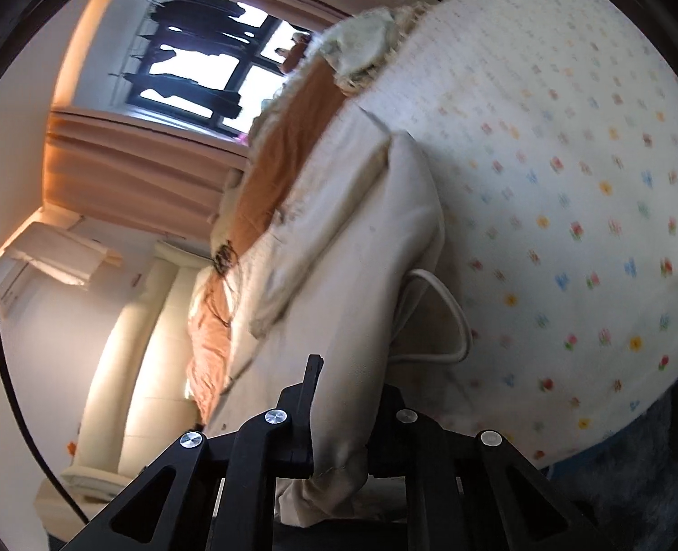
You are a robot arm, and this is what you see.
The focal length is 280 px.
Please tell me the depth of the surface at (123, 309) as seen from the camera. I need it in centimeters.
about 137.1 centimeters

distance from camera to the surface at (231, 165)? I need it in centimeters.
about 157.0 centimeters

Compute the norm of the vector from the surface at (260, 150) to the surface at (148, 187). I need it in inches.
about 48.6 inches

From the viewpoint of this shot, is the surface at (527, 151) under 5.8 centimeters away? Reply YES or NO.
NO

